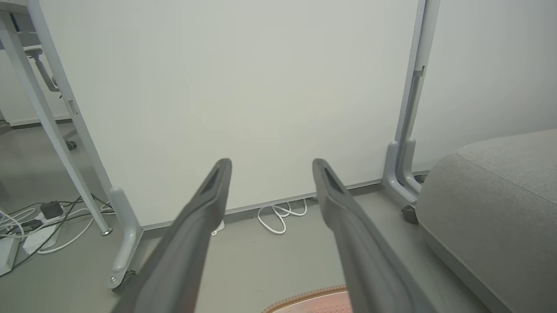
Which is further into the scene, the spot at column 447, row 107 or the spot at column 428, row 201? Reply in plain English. The spot at column 447, row 107 is the farther one.
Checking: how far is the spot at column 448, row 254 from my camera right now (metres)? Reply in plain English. Depth: 0.517 m.
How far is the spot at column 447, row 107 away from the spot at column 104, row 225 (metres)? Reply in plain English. 1.395 m or so.
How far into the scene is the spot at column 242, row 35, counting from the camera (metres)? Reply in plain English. About 0.543 m.
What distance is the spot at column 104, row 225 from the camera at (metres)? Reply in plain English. It's about 0.791 m away.
